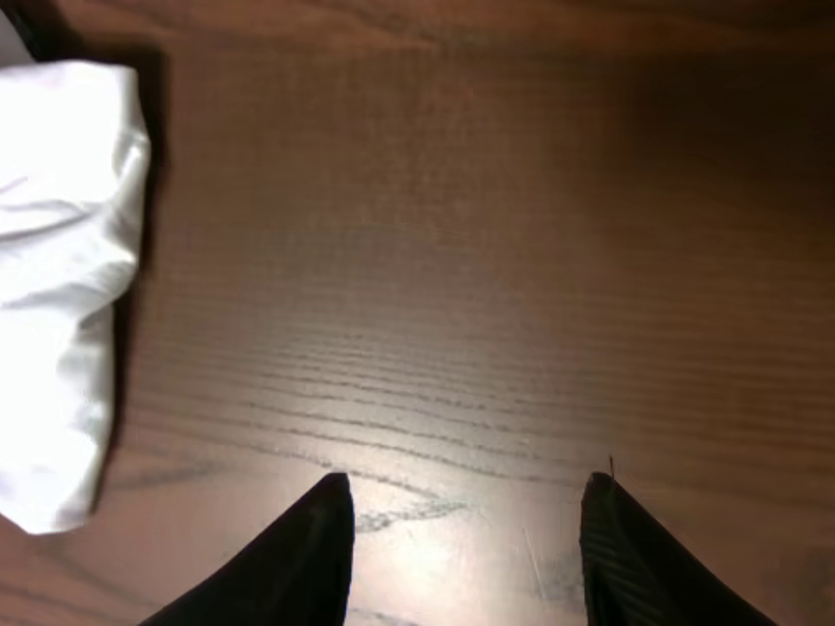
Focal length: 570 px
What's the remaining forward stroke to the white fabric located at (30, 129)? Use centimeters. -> 15.4 cm.
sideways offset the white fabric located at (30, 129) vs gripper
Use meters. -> Left 0.171 m.
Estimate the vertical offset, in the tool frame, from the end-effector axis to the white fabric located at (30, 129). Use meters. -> Up 0.045 m.
